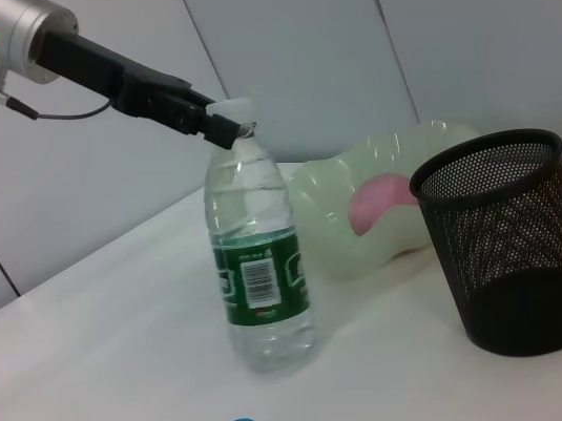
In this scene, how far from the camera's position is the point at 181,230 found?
0.827 m

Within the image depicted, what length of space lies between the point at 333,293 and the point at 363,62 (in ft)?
1.011

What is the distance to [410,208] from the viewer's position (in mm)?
459

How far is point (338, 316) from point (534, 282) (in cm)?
16.7

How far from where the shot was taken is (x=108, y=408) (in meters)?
0.488

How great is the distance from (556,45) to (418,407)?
1.077 ft

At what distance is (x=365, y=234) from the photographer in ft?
1.551

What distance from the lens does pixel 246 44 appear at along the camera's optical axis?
2.877ft

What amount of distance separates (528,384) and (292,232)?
0.568 feet

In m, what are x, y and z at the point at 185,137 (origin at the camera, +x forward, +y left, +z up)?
(0.966, 0.145, 0.112)

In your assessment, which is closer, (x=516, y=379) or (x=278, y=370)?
(x=516, y=379)

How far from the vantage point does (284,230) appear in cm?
42.5

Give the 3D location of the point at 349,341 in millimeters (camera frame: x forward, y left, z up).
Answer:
(440, -47, -90)

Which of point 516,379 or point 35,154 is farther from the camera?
point 35,154

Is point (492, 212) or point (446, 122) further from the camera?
point (446, 122)

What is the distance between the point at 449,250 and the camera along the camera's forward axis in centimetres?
35.3

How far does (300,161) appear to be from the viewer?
92.0cm

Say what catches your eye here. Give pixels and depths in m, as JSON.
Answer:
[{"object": "plate", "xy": [325, 214], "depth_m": 0.633}, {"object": "bottle", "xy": [259, 267], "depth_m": 0.422}, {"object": "pen holder", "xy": [514, 255], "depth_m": 0.338}]
